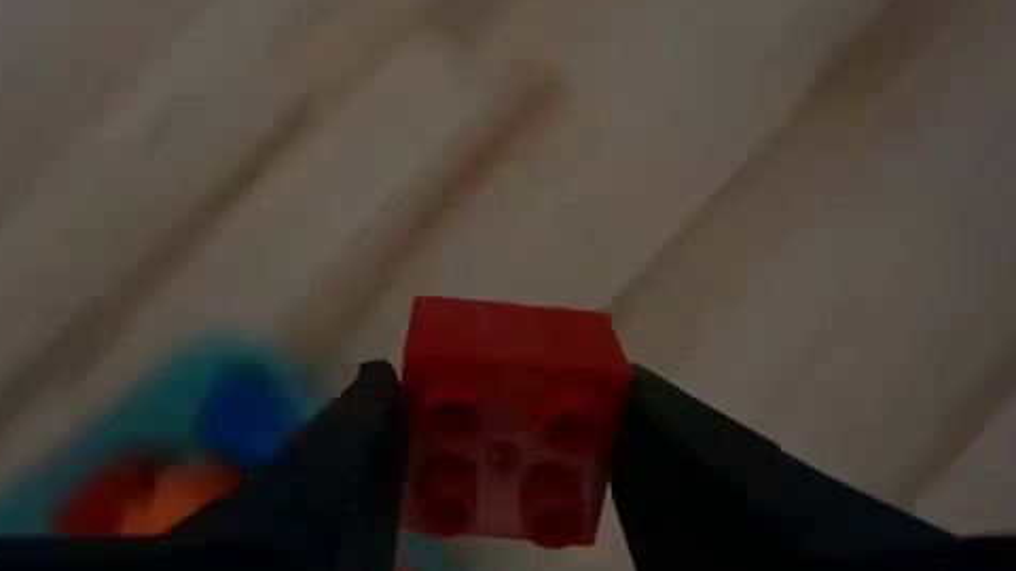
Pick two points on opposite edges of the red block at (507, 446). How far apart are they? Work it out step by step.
Physical span: about 3.5 cm
Edge pixels: (499, 538), (521, 306)
Span in pixels = sqrt((521 - 499)^2 + (538 - 306)^2) = 233 px
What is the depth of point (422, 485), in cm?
9.9
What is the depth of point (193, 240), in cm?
27.8
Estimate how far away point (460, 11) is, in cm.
28.1
